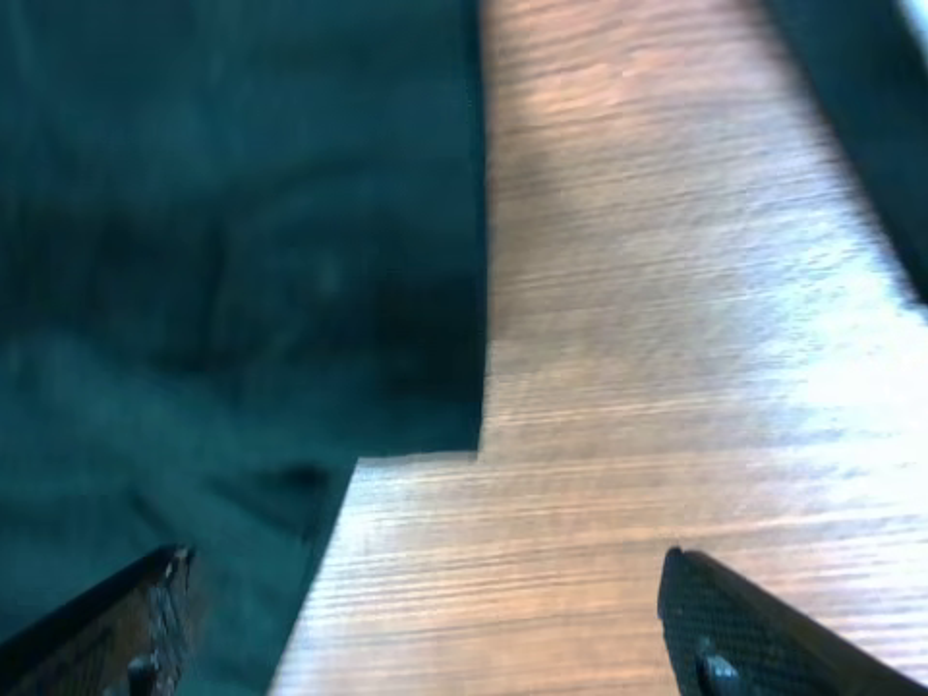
**In your own frame, how far and which ways do you need to move to touch the dark cloth near column 151, row 190? In meters, please.**
0.064 left / 0.044 up / 0.073 forward

